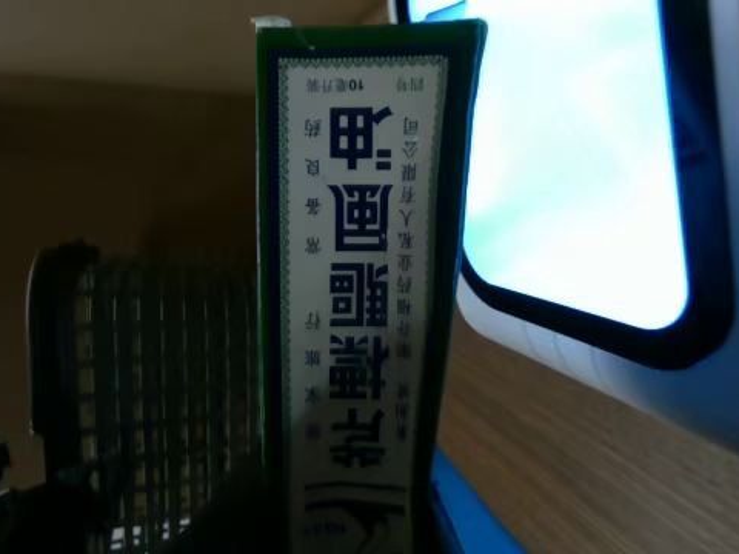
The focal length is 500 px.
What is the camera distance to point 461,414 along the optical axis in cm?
25.7

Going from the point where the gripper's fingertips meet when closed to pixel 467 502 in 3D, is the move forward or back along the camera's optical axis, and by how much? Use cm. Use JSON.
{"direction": "back", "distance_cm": 2.7}

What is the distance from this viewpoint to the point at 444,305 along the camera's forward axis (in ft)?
0.223

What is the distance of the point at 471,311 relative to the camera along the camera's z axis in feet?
0.805

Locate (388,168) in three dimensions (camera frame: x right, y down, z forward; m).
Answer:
(0.002, -0.014, 0.065)

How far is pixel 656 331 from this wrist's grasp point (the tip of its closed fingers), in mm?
106

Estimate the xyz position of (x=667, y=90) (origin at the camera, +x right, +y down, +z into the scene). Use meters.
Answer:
(0.086, -0.054, 0.146)

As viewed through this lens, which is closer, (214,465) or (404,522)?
(404,522)

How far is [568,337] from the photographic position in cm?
18.4

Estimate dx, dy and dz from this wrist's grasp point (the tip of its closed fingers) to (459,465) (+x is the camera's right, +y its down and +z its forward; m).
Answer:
(0.050, 0.063, 0.165)

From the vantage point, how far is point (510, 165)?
21.7 centimetres

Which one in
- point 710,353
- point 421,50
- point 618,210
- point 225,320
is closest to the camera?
point 421,50

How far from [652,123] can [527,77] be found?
0.220 feet

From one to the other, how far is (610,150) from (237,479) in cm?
15.4

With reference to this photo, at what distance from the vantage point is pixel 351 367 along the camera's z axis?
0.070 m

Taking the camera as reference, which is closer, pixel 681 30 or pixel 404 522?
pixel 404 522

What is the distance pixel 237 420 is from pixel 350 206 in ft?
1.744

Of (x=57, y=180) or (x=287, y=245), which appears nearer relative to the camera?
(x=287, y=245)

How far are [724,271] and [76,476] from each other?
49.5cm

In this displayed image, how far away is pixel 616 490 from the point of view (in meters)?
0.167

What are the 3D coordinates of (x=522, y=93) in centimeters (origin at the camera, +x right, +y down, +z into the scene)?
(6.3, -7.6, 20.8)

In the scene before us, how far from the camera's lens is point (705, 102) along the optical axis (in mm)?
135

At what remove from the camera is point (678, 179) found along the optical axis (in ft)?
0.472

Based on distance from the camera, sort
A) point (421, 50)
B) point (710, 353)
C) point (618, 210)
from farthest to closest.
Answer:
point (618, 210) > point (710, 353) > point (421, 50)

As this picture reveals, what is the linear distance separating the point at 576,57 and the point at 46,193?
601 mm

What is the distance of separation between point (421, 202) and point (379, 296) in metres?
0.014

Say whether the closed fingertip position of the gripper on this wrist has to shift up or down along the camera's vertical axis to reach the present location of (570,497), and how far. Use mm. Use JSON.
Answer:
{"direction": "down", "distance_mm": 47}
